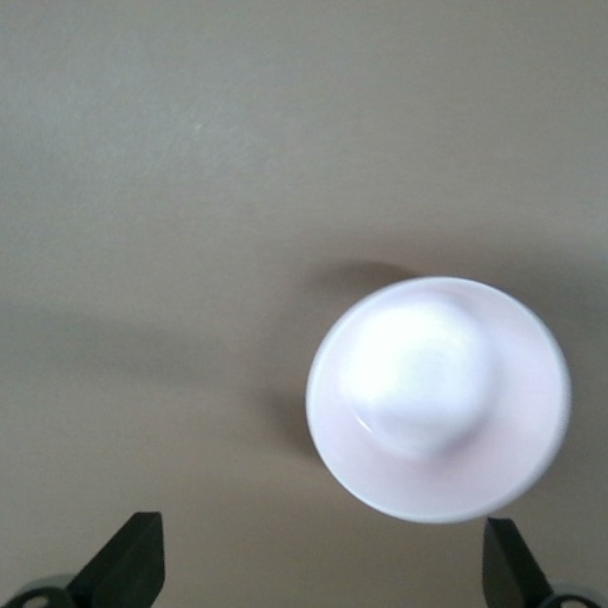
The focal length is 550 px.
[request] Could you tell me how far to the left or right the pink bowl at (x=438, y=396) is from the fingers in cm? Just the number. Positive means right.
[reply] 5.3
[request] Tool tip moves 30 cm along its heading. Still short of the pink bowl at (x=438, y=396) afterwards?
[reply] no
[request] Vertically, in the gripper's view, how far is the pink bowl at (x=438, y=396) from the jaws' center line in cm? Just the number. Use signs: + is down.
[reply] -2.2
